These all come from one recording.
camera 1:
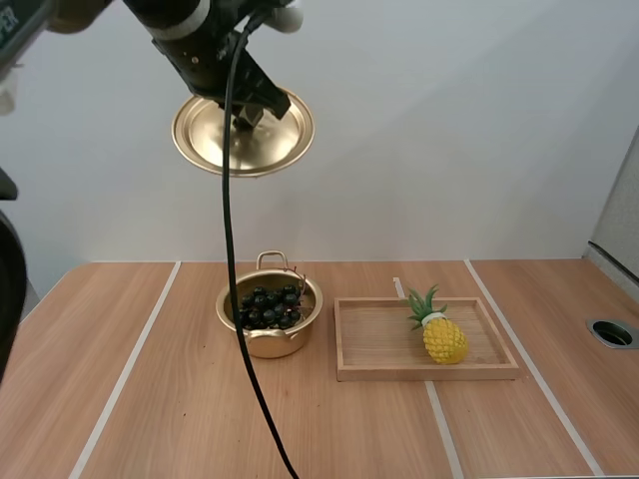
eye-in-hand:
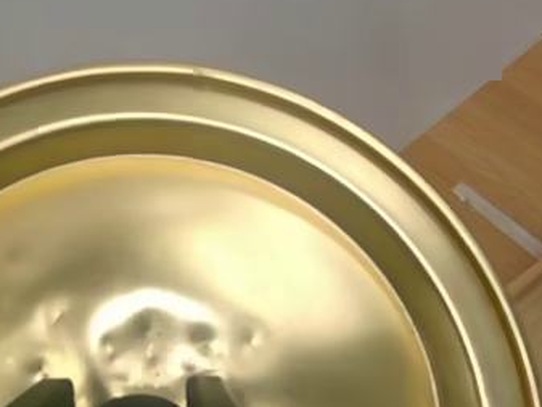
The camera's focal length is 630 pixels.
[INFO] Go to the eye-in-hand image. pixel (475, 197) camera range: 52.2 centimetres.
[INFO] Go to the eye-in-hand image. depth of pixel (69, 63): 29.2 centimetres.
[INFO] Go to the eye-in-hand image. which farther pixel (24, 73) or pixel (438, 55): Pixel (438, 55).
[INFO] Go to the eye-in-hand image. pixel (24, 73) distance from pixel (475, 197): 37.0 centimetres.
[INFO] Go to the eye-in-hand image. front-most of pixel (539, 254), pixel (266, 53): Pixel (266, 53).
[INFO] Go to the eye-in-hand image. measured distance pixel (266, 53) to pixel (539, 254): 26.2 centimetres.
